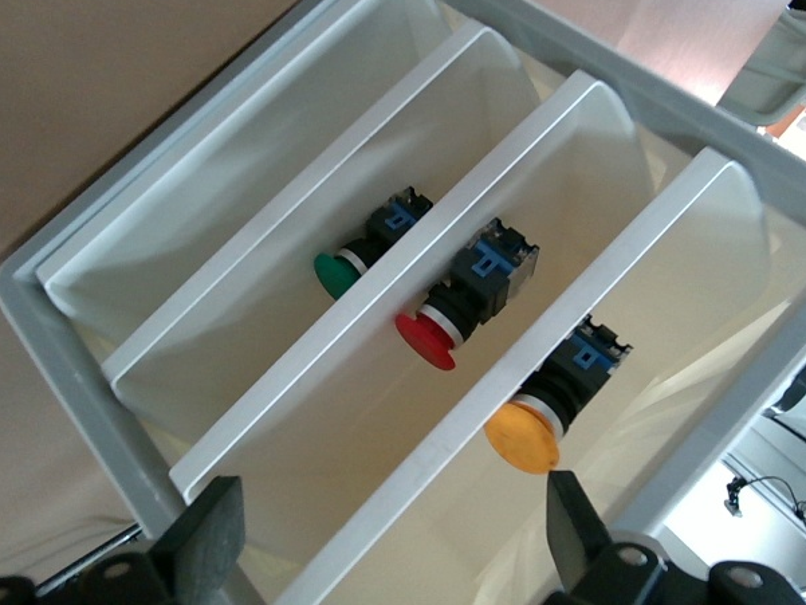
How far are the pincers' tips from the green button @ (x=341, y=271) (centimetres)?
Looks like 15.6 cm.
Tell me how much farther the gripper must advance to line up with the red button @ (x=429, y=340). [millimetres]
The red button @ (x=429, y=340): 103 mm.
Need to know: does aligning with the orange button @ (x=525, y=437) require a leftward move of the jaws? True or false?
False
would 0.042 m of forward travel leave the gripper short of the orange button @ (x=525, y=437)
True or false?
True
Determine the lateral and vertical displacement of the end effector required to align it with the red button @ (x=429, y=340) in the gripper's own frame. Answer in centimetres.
It's 1.0 cm right and 2.7 cm up in the gripper's frame.
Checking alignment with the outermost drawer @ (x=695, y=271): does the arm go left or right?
Right!
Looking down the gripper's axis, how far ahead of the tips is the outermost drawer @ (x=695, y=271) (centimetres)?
Approx. 11.9 cm.
